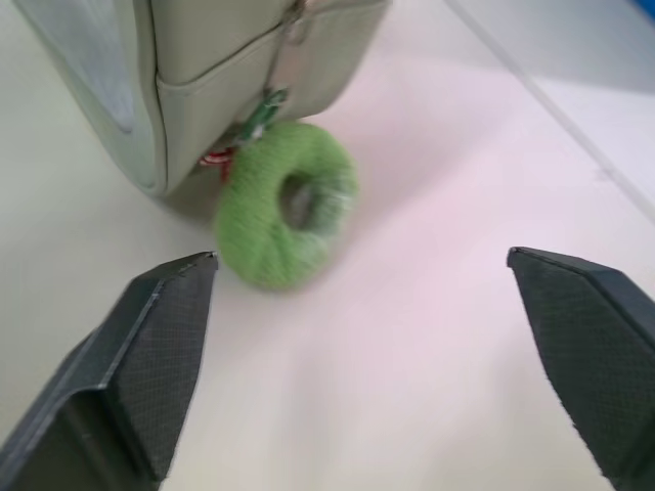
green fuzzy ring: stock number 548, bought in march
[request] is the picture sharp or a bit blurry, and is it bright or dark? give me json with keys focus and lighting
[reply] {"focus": "a bit blurry", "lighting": "bright"}
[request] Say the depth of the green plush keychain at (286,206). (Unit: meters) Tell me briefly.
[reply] Estimated at 0.178 m.
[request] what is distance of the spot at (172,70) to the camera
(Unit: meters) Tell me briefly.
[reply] 0.102 m, roughly.
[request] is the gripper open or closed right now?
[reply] open
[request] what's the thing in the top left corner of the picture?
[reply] a pale grey-green bag or pouch
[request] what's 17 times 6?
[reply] 102
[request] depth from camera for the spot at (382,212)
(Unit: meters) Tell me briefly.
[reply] That's 0.190 m.
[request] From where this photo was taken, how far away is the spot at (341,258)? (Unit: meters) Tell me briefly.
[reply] 0.176 m, roughly.
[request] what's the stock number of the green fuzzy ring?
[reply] the green fuzzy ring's stock number is 548.
